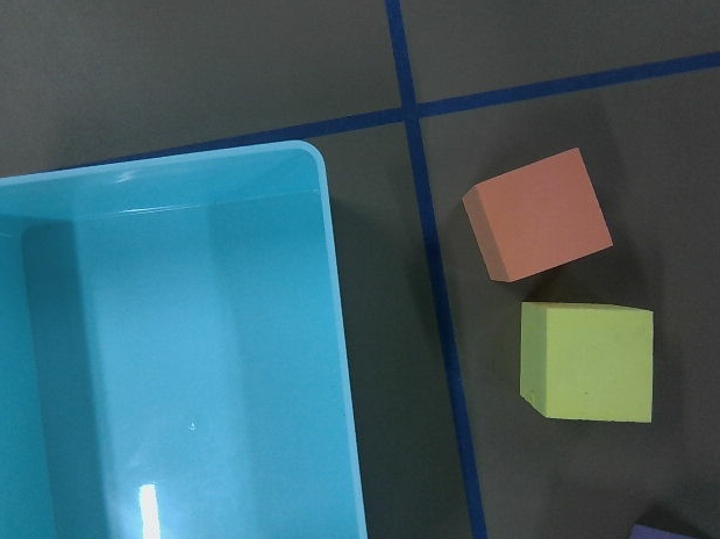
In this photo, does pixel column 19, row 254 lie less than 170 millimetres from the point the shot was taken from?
No.

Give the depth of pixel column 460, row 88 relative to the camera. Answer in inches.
15.0

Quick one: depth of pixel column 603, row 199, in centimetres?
37.7

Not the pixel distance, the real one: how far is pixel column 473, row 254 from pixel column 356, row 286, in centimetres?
8.6

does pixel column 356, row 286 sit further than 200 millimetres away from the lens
Yes.

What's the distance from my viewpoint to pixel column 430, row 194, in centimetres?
38.3

